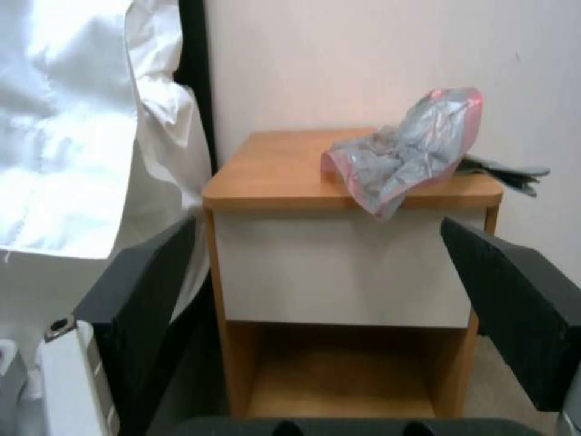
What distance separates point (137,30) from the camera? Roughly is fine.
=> 0.48 metres.
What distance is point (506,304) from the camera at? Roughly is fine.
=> 0.09 metres.
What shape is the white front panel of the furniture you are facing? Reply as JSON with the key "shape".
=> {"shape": "rectangle"}
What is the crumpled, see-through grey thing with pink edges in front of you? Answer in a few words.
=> a plastic bag
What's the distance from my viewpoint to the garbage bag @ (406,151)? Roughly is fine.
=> 0.38 metres.
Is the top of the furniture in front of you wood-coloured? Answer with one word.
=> Yes
